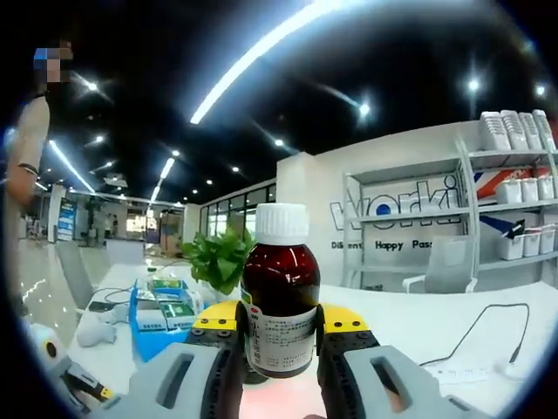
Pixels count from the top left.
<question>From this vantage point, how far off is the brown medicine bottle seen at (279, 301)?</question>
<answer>I'd say 0.3 feet.</answer>
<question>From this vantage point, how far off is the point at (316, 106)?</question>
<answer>I'd say 7.3 feet.</answer>
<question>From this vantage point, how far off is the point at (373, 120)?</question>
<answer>I'd say 7.4 feet.</answer>
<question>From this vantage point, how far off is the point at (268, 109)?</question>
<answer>I'd say 7.7 feet.</answer>
